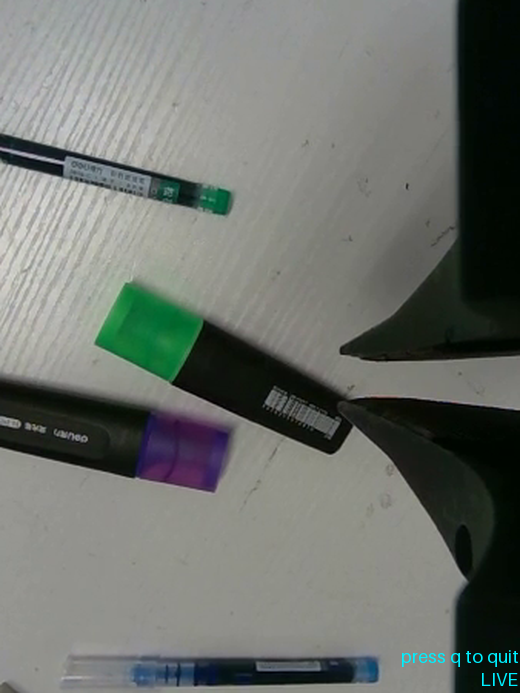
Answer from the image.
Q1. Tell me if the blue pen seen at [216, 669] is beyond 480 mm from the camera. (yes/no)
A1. No

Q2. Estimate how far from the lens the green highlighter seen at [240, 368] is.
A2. I'd estimate 229 mm.

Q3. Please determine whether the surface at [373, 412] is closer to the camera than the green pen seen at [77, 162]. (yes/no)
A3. Yes

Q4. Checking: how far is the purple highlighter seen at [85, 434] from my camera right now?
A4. That's 227 mm.

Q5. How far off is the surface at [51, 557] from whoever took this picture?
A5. The surface at [51, 557] sits about 251 mm away.

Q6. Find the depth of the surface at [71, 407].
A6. 227 mm.

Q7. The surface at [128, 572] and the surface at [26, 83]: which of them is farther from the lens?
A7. The surface at [128, 572] sits farther back.

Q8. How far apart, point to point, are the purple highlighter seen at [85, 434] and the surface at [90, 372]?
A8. About 25 mm, straight-line.

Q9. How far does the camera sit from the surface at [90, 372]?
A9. It's roughly 237 mm from the lens.

